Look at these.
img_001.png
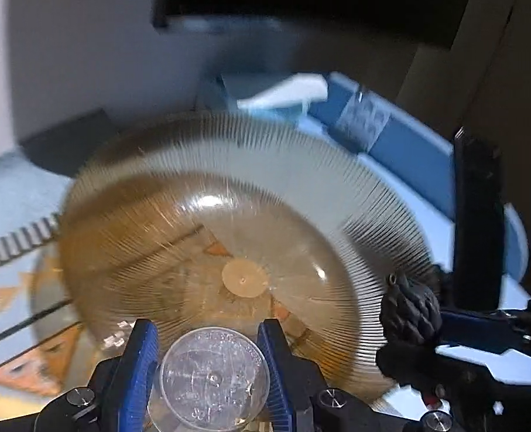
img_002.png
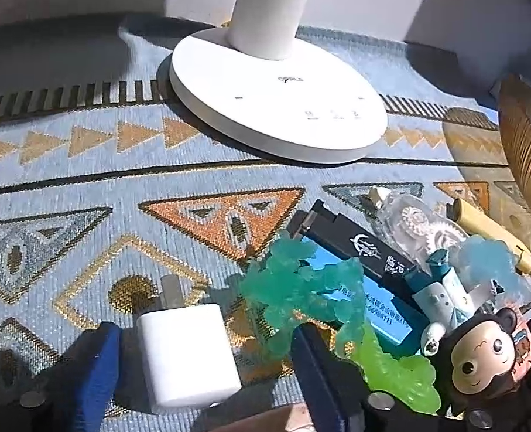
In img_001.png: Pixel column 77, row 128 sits 13.4 inches from the camera.
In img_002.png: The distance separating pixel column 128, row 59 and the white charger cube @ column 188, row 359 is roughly 8.7 inches.
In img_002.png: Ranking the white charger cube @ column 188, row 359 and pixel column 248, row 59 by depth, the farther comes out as pixel column 248, row 59.
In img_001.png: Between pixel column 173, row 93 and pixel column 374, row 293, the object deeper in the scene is pixel column 173, row 93.
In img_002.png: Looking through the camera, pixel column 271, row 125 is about 7.7 inches away.
